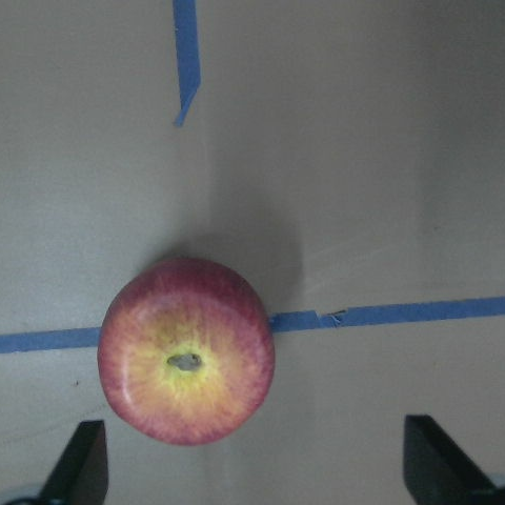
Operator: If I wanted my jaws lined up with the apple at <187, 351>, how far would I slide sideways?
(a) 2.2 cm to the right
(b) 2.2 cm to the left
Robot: b
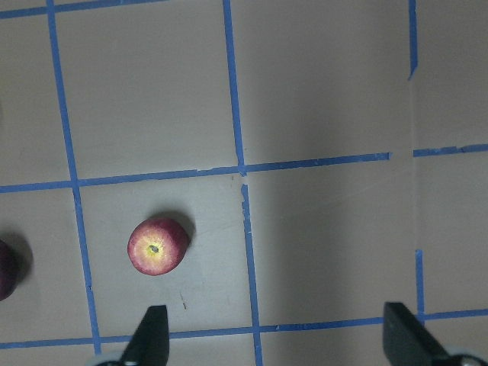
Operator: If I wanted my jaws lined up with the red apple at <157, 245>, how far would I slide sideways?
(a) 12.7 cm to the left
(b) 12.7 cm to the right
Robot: a
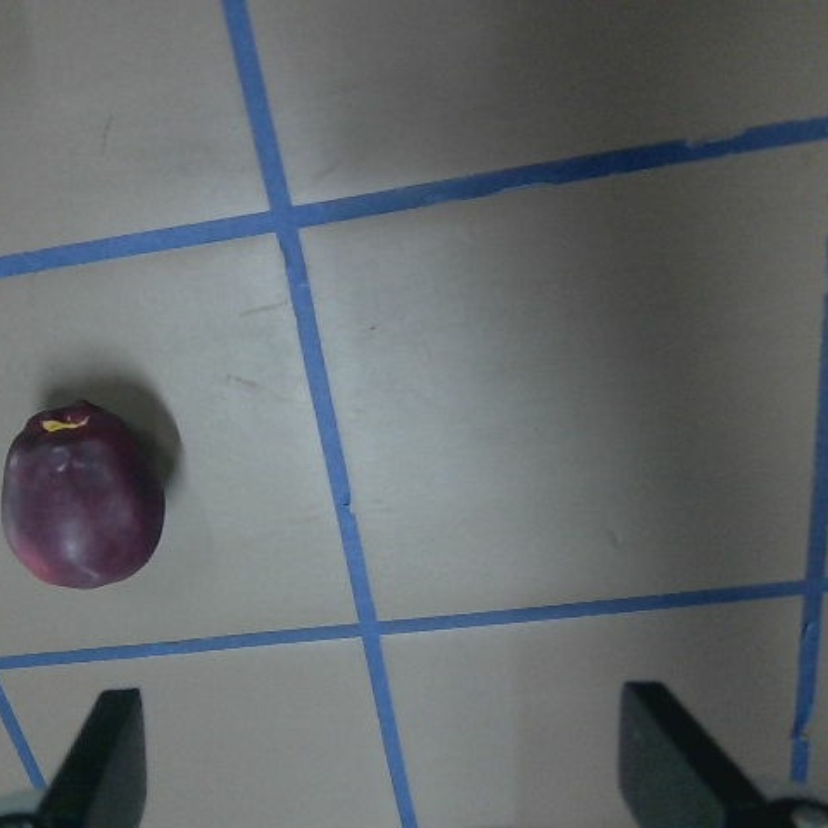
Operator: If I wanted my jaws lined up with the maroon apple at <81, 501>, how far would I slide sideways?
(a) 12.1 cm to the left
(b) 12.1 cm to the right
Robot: a
